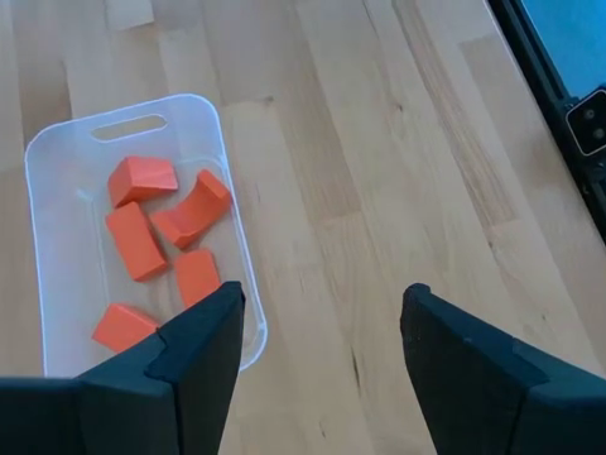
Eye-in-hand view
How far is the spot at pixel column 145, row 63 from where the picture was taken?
39.9 cm.
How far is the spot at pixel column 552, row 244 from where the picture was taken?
35.6 cm.
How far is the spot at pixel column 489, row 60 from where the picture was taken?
40.8 cm.
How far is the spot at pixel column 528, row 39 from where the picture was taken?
41.0 cm.
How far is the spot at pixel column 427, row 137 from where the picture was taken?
38.1 cm.
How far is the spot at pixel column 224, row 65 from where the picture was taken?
40.0 cm.
